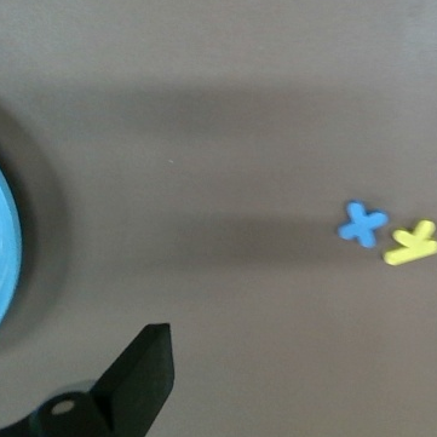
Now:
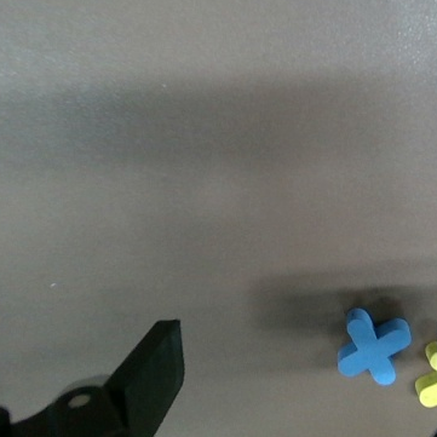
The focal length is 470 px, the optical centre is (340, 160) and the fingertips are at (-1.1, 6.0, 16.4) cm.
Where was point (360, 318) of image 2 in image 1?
[357, 203]
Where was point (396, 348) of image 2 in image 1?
[377, 224]
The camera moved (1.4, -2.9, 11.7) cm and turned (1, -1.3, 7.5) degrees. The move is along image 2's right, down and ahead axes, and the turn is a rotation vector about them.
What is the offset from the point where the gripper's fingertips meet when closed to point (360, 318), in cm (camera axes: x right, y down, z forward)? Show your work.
Match in image 1: (357, 203)
Lens distortion: small
Corrected for the turn = (357, 203) rotated by (-1, 1.3, -7.5) degrees = (374, 208)
Disparity in y = 208 − 318 = -110 px
Pixels from centre = 208 − 160 = 48 px
Depth = (focal length × move down − pixels from centre × move ahead) / disparity = (470 × (-2.9) − 48 × 11.7) / (-110) = (-1363 − 561.6) / (-110) = -1924.6 / (-110) = 17.5 cm
Right of the camera = (x − centre x) × depth / focal length = (360 − 340) × 17.5 / 470 = 0.7 cm
Down from the camera = (y − centre y) × depth / focal length = (318 − 160) × 17.5 / 470 = 5.9 cm
From the fingertips = (right, down, depth) − fingertips = (0.7, 5.9, 17.5) − (-1.1, 6.0, 16.4) = (1.8, -0.1, 1.1) cm
Would the fingertips close on that exact spot? maybe
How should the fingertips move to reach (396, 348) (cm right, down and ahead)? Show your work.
Match in image 1: (377, 224)
Lens distortion: small
Corrected for the turn = (377, 224) rotated by (-1, 1.3, -7.5) degrees = (396, 226)
Disparity in y = 226 − 348 = -122 px
Pixels from centre = 226 − 160 = 66 px
Depth = (focal length × move down − pixels from centre × move ahead) / disparity = (470 × (-2.9) − 66 × 11.7) / (-122) = (-1363 − 772.2) / (-122) = -2135.2 / (-122) = 17.5 cm
Right of the camera = (x − centre x) × depth / focal length = (396 − 340) × 17.5 / 470 = 2.1 cm
Down from the camera = (y − centre y) × depth / focal length = (348 − 160) × 17.5 / 470 = 7.0 cm
From the fingertips = (right, down, depth) − fingertips = (2.1, 7.0, 17.5) − (-1.1, 6.0, 16.4) = (3.2, 1.0, 1.1) cm
Would the fingertips close on that exact spot? maybe
